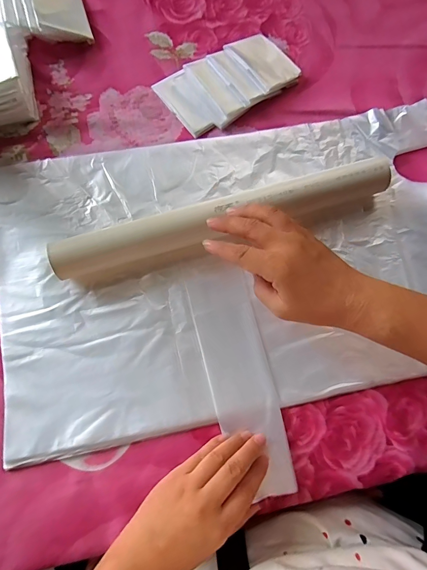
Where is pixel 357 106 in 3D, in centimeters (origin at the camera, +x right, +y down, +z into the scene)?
(18.0, -22.3, 41.5)

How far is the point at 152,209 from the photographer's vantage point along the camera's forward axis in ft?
1.21

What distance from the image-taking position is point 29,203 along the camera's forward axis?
1.206 ft

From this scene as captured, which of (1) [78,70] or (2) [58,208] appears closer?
(2) [58,208]

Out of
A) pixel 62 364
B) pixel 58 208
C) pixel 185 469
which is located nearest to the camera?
pixel 185 469

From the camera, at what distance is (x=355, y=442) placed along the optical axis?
331 millimetres

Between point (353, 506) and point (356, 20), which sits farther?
point (356, 20)

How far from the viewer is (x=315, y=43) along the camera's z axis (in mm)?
432

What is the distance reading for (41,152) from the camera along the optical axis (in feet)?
1.26

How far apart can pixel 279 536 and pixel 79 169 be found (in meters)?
0.43

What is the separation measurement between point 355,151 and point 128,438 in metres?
0.40

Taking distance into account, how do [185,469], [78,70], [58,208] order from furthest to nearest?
[78,70] → [58,208] → [185,469]

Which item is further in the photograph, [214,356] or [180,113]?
[180,113]

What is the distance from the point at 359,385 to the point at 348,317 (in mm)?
109

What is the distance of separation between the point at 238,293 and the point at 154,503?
0.665 feet

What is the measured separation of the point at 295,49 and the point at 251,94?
0.10 m

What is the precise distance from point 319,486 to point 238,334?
0.544 ft

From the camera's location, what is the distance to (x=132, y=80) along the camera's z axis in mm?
408

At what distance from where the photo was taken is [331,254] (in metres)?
0.28

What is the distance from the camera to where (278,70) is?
1.338ft

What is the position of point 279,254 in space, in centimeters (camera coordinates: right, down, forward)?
(5.3, -2.4, 26.5)

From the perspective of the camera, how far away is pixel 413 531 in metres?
0.34

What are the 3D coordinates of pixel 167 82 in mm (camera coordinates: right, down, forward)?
(-56, -244, 401)
